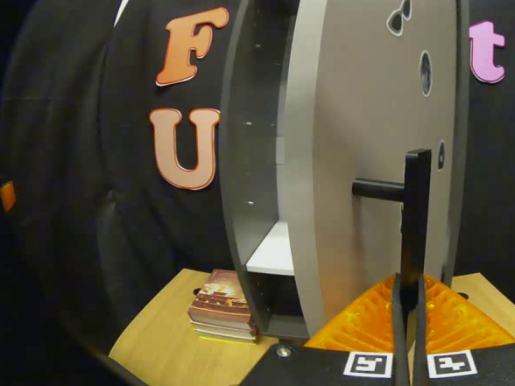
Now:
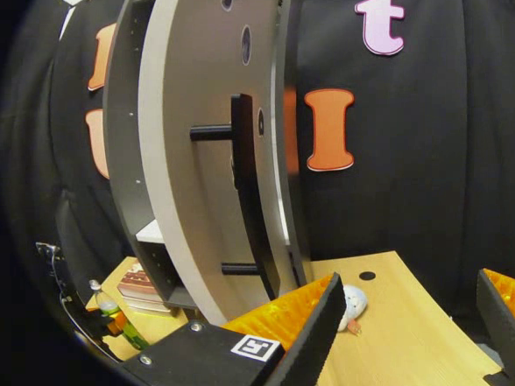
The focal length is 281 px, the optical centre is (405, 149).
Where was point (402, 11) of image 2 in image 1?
[503, 40]
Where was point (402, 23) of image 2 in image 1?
[503, 51]
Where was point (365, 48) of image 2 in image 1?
[473, 75]
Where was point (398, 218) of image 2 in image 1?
[484, 241]
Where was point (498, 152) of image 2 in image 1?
out of view
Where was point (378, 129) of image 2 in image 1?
[480, 155]
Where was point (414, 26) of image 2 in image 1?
[512, 55]
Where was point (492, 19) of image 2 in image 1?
out of view
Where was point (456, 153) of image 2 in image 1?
out of view
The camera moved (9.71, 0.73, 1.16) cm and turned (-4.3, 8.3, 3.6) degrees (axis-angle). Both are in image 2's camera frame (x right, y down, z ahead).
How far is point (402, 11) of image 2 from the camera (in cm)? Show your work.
Match in image 1: (503, 40)
Lens distortion: too large to triangulate
Depth by eye ≈ 42.3 cm
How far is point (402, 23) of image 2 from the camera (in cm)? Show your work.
Match in image 1: (503, 51)
Lens distortion: too large to triangulate
Depth by eye ≈ 42.9 cm
